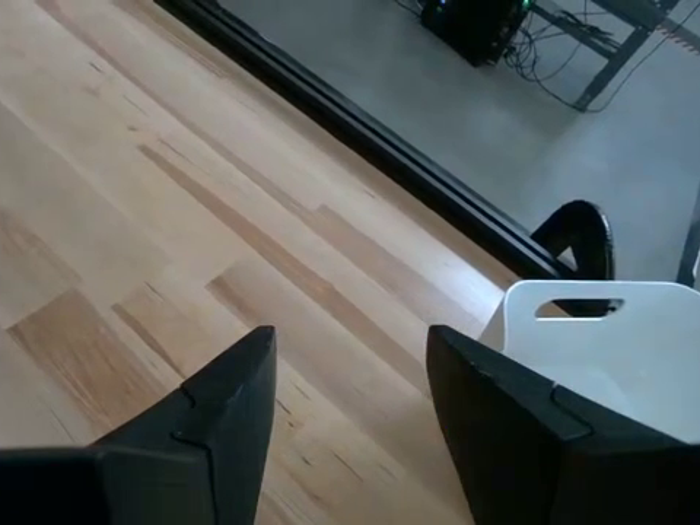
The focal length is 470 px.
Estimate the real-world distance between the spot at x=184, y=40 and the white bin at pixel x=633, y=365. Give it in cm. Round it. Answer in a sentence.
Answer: My estimate is 43 cm.
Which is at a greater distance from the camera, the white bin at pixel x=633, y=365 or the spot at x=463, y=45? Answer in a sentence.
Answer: That's the spot at x=463, y=45.
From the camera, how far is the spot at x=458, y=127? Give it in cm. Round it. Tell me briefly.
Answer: Roughly 220 cm.
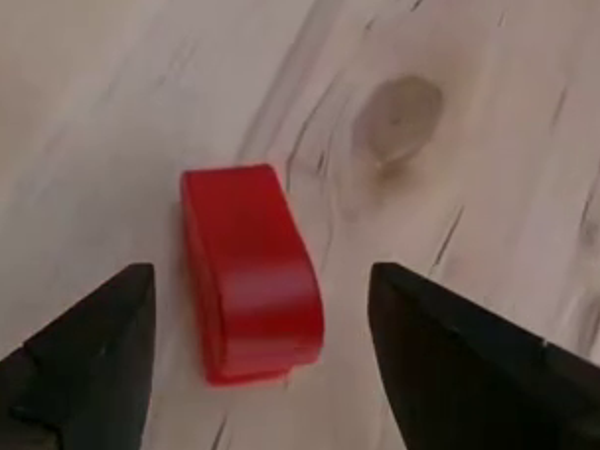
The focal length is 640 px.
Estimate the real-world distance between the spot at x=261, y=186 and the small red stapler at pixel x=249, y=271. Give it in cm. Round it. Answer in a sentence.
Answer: My estimate is 2 cm.
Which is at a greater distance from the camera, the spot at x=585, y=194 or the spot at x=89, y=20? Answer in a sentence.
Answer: That's the spot at x=585, y=194.
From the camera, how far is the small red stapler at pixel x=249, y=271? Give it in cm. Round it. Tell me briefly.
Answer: Roughly 10 cm.
